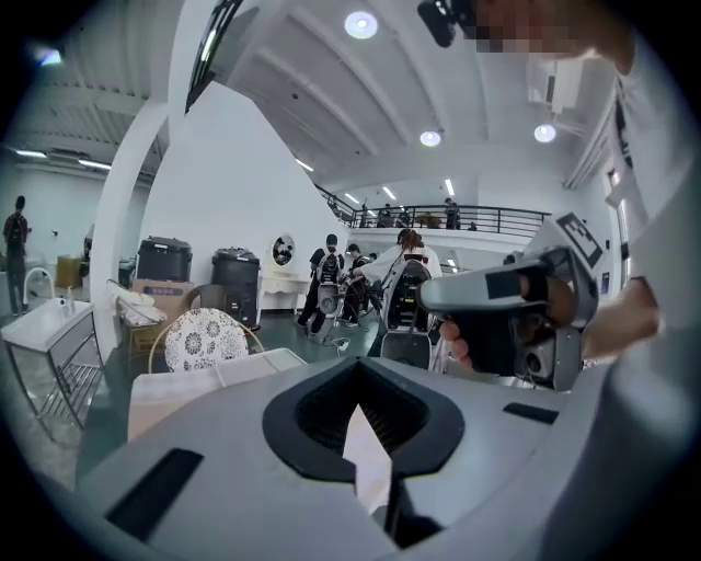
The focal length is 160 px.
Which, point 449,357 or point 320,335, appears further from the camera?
point 320,335

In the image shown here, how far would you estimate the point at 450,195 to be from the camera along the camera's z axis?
587.0cm

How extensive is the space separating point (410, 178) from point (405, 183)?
608mm

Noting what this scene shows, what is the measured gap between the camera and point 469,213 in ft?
14.63

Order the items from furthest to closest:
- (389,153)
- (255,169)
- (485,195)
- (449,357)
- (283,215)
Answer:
(389,153), (485,195), (283,215), (255,169), (449,357)

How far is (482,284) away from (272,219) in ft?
10.50

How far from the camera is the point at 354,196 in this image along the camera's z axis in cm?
708.7

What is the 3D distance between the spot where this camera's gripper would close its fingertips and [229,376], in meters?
0.58

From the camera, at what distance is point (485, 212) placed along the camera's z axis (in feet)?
13.47

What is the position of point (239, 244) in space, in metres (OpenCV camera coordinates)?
(-1.827, -0.546, 2.323)

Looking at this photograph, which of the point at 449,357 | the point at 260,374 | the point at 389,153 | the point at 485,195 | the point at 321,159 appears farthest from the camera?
the point at 321,159

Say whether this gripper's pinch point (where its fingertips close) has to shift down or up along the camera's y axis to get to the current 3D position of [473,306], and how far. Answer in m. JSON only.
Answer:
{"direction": "up", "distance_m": 0.033}

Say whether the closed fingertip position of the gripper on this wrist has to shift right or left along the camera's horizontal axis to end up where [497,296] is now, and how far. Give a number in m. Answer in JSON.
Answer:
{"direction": "right", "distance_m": 0.095}

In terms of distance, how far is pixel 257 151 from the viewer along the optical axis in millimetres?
2164

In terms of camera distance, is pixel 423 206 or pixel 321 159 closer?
pixel 423 206

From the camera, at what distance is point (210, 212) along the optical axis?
187.9 cm

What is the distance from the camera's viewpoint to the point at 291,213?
9.821 feet

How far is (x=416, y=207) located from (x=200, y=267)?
600.1 centimetres

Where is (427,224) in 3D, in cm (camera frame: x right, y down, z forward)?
(252.4, -186.4, 519.6)

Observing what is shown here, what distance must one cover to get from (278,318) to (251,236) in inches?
60.04

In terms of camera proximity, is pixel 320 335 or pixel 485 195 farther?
pixel 485 195

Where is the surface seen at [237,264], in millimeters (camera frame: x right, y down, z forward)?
(-1374, -169, 1722)

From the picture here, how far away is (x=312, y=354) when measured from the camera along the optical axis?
1.94 metres

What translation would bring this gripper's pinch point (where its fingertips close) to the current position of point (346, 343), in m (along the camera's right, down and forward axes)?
(-0.114, 0.979, 2.424)

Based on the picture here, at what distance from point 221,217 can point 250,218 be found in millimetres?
461

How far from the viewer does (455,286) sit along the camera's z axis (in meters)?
0.12

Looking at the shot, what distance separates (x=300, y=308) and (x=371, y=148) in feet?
20.09
